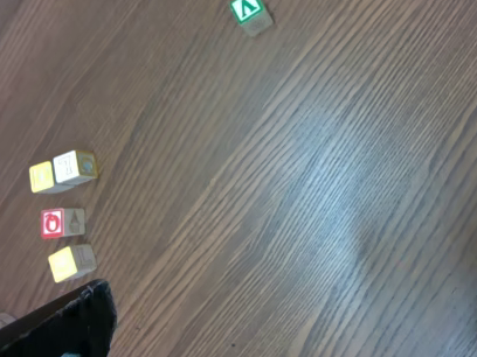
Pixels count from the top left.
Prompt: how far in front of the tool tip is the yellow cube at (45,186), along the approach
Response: 29.5 cm

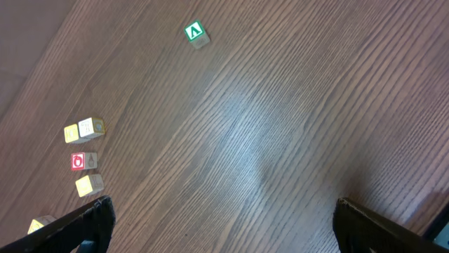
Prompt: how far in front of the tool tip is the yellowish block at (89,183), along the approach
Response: 24.6 cm

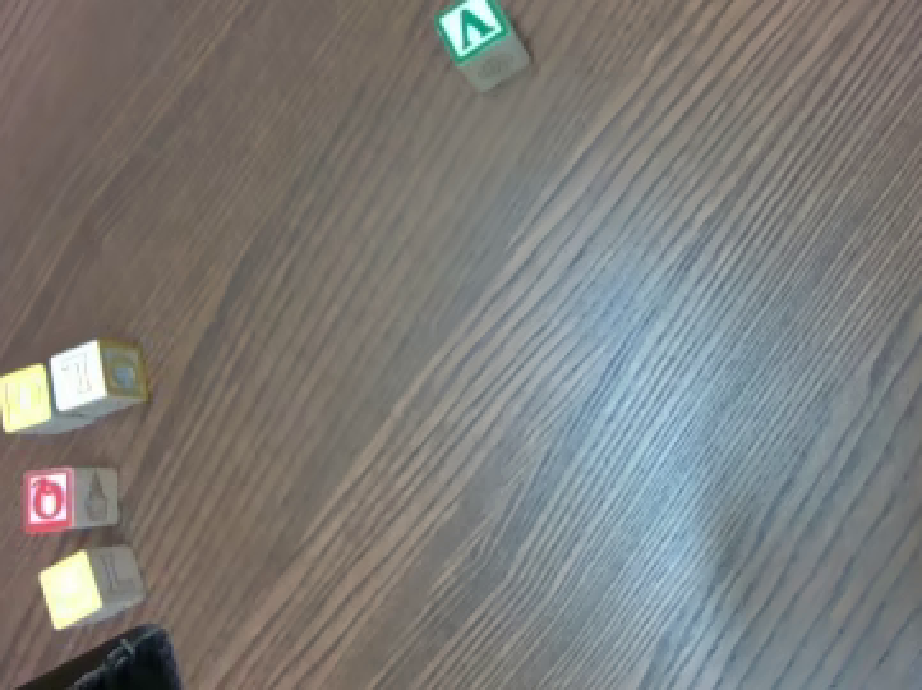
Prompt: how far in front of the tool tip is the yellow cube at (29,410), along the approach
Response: 29.8 cm

